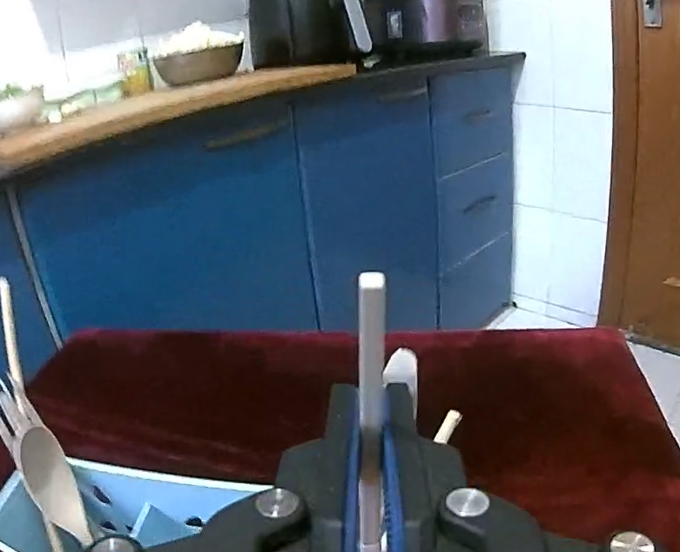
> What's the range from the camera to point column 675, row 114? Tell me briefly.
Around 41.8 in.
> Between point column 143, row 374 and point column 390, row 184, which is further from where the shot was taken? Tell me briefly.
I'd go with point column 390, row 184.
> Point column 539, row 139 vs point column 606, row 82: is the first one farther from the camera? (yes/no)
Yes.
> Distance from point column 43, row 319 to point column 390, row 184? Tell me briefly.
28.0 in
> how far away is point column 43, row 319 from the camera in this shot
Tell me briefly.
25.1 in or so.
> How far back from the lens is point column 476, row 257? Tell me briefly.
That's 55.1 in.
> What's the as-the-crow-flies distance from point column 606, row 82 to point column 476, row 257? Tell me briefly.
Estimated: 22.9 in.
